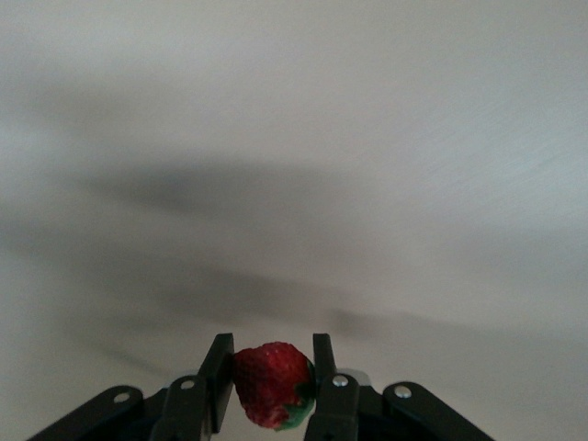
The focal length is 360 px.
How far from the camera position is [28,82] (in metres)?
0.252

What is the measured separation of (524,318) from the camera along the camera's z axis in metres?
0.208

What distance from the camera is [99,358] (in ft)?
0.879

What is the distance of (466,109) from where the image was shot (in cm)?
19.9

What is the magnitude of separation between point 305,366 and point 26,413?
28.3 cm

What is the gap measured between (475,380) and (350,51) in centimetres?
21.3

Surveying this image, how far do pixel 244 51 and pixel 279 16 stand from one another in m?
0.029

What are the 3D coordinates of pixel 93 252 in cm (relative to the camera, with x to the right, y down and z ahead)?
(-14.8, 2.2, 25.8)

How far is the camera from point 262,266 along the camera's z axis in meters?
0.234

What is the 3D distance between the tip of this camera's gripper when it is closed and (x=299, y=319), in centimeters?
7.0

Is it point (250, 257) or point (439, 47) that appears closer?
point (439, 47)

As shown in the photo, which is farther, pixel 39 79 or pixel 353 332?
pixel 39 79

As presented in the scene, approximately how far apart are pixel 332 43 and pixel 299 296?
6.15 inches

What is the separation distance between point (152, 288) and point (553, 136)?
26.7cm

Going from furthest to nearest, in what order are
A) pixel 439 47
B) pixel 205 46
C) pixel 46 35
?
pixel 46 35
pixel 205 46
pixel 439 47

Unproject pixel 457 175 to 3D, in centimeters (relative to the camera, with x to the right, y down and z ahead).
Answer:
(9.3, -2.7, 20.4)

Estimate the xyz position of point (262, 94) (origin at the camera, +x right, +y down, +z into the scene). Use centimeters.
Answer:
(-2.1, -7.9, 22.0)

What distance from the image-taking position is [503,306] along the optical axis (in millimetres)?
209

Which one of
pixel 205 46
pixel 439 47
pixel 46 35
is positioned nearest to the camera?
pixel 439 47

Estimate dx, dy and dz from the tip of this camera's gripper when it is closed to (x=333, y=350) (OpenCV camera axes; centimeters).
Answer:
(3.5, 2.4, 6.7)

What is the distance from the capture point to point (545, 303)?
8.05 inches

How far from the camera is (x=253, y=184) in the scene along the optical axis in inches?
8.99

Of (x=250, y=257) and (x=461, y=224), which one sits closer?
(x=461, y=224)

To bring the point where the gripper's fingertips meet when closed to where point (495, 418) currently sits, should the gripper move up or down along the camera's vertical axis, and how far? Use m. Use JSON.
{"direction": "down", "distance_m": 0.062}

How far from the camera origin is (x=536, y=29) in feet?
0.615

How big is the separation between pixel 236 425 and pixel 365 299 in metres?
0.126

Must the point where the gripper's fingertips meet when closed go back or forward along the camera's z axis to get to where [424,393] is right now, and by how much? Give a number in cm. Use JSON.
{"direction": "back", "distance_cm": 5.7}
